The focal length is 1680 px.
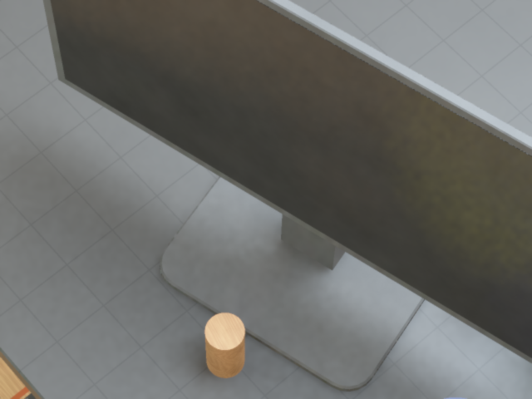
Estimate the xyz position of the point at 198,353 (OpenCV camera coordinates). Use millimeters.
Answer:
(-60, 136, 1477)

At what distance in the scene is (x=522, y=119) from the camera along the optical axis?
62.37 inches

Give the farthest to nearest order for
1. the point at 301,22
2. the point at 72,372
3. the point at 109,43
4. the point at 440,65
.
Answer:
the point at 440,65 > the point at 72,372 > the point at 109,43 > the point at 301,22

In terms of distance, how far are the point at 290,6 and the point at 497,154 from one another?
0.174m

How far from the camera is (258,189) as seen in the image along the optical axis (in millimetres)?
1428

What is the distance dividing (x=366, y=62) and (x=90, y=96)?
1.326 ft

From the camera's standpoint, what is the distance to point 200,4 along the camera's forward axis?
1221 mm

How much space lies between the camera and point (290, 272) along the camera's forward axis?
1.502 meters

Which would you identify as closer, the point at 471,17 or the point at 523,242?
the point at 523,242

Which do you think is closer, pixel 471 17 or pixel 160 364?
pixel 160 364

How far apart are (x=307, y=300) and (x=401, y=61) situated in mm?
269

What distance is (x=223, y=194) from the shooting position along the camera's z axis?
5.034 feet

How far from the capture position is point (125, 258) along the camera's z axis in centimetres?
151.6

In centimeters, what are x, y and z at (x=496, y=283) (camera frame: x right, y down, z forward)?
(17.9, 6.5, 130.1)

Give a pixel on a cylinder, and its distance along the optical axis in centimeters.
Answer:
(224, 345), 140.8 centimeters

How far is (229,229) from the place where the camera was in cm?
151.9

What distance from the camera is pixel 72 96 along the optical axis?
1589 millimetres

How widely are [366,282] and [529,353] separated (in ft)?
0.612
